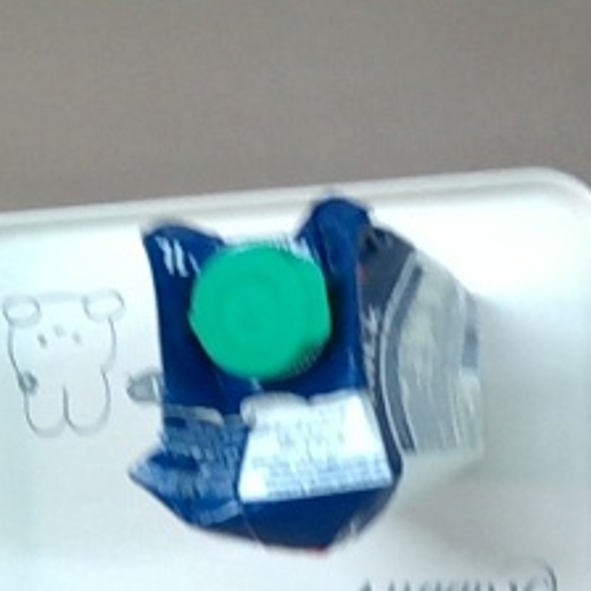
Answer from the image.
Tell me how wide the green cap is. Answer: Approximately 3.3 cm
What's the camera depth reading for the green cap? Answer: Approximately 23.7 cm
